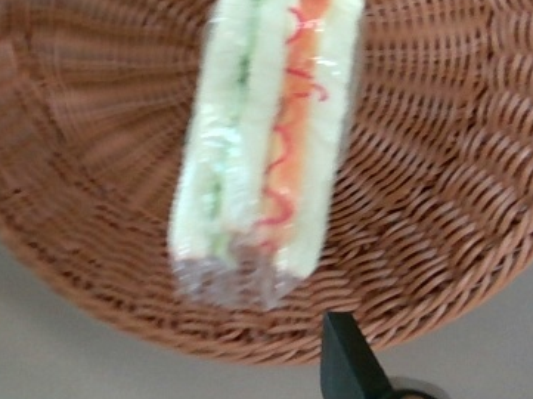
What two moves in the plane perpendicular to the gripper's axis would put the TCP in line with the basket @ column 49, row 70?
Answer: 6.5 centimetres left; 6.4 centimetres up.
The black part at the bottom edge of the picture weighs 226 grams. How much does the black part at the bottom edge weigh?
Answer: It weighs 226 grams.
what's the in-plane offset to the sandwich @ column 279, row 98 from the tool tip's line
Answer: 3.8 centimetres right; 6.0 centimetres up.
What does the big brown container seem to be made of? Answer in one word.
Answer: Wicker
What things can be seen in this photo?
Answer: A wrapped sandwich in a brown woven basket on a grey surface, with part of a black gripper at the bottom edge.
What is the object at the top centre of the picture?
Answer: A wrapped sandwich
